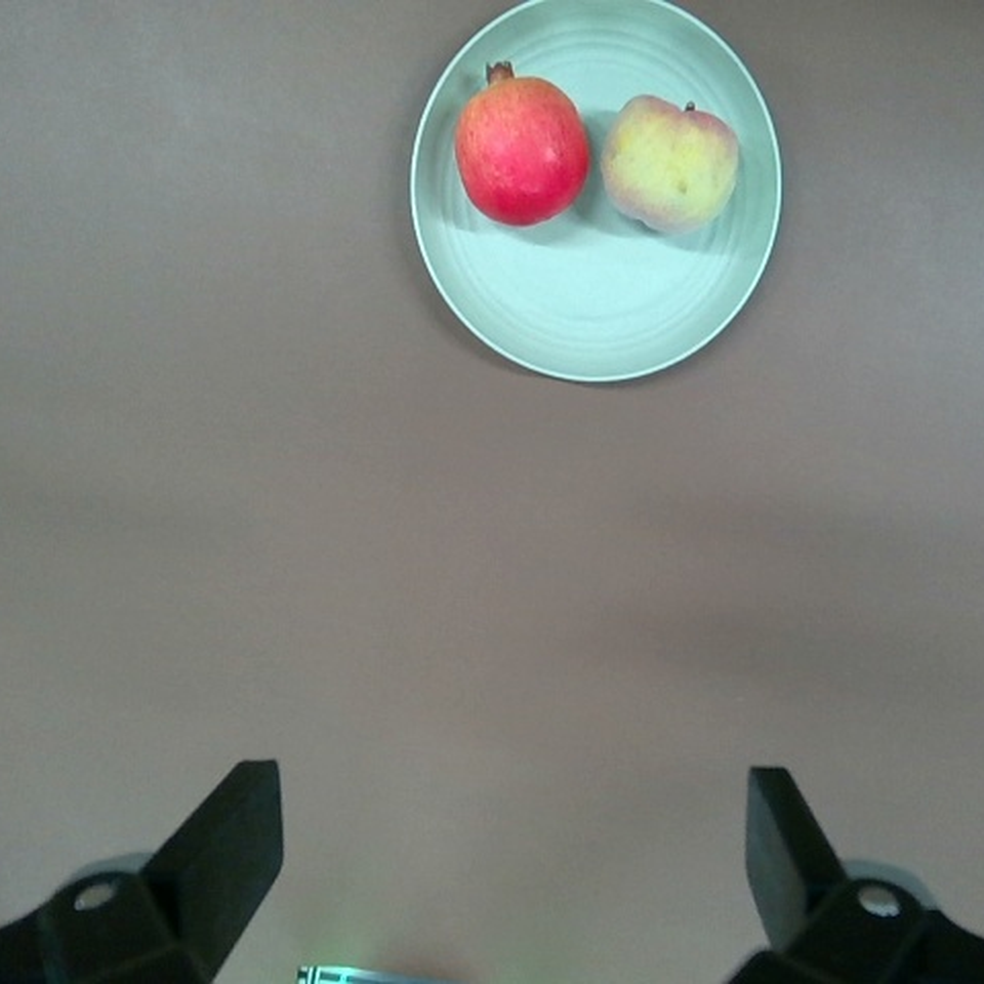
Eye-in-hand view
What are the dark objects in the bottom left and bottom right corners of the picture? They are the black fingers of the gripper.
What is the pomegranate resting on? The pomegranate is resting on a pale green plate.
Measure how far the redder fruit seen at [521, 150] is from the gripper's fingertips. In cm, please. 36.6
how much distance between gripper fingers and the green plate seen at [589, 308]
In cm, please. 39.4
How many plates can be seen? There is one plate.
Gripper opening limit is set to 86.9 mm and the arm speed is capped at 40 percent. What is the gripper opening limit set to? The gripper opening limit is set to 86.9 mm.
